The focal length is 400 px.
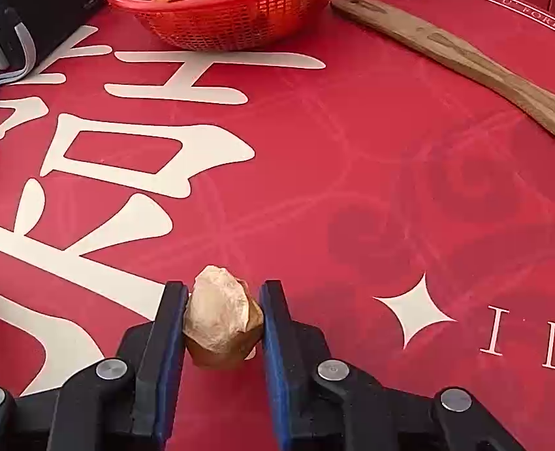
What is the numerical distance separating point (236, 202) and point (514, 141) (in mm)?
141

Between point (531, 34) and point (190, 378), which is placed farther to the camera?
point (531, 34)

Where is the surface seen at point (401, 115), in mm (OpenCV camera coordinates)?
(63, -53, 190)

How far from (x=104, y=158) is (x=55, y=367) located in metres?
0.109

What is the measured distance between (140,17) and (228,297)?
189 mm

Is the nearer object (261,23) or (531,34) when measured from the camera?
(261,23)

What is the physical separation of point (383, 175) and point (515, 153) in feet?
0.236

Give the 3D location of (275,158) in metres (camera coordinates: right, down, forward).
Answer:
(-0.001, -0.030, 0.181)

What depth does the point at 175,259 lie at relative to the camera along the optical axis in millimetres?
155

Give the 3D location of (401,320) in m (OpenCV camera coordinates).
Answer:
(0.044, 0.033, 0.134)

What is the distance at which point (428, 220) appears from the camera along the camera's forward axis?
155 mm

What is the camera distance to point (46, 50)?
265 millimetres

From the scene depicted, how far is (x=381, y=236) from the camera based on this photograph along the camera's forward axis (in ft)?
0.503

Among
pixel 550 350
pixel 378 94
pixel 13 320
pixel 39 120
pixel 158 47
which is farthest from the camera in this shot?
pixel 158 47

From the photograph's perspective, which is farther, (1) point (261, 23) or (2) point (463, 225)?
(1) point (261, 23)

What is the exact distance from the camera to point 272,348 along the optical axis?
9.1 centimetres

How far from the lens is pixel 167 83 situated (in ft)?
0.736

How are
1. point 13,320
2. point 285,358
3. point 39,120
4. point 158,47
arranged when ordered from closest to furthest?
point 285,358 → point 13,320 → point 39,120 → point 158,47

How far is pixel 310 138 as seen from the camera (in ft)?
0.609

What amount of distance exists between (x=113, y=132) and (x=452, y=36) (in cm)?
21.3

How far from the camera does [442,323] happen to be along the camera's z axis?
131 mm

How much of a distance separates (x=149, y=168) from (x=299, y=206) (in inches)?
2.97

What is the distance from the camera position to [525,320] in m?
0.127
